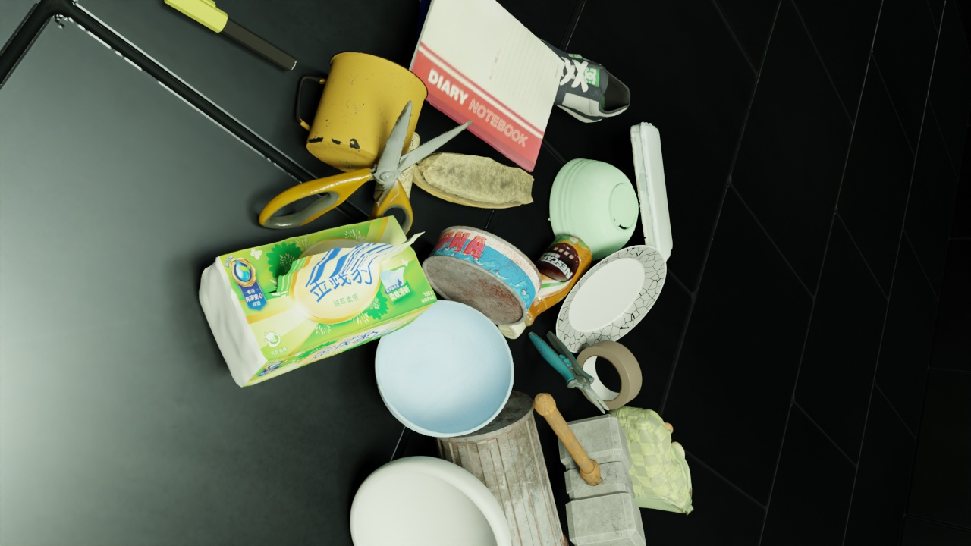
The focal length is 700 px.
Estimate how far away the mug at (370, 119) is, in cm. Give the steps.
Opposite edges: (385, 58), (338, 169)
Actual span parallel to the image plane ≈ 11.9 cm
Span in the image = sqrt((385 - 338)^2 + (169 - 58)^2) = 121 px
Distance = focal length * actual span / span in the image = 700 * 11.9 / 121 = 68.8 cm
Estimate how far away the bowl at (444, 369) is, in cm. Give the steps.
Opposite edges: (374, 368), (514, 368)
Actual span parallel to the image plane ≈ 15.3 cm
Span in the image = 514 - 374 = 140 px
Distance = focal length * actual span / span in the image = 700 * 15.3 / 140 = 76.5 cm
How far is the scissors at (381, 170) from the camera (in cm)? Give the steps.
Opposite edges: (259, 221), (469, 121)
Actual span parallel to the image plane ≈ 22.6 cm
Span in the image = sqrt((469 - 259)^2 + (221 - 121)^2) = 233 px
Distance = focal length * actual span / span in the image = 700 * 22.6 / 233 = 67.9 cm
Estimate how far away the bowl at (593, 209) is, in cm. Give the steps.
Opposite edges: (593, 160), (593, 260)
Actual span parallel to the image plane ≈ 14.1 cm
Span in the image = 260 - 160 = 100 px
Distance = focal length * actual span / span in the image = 700 * 14.1 / 100 = 98.7 cm
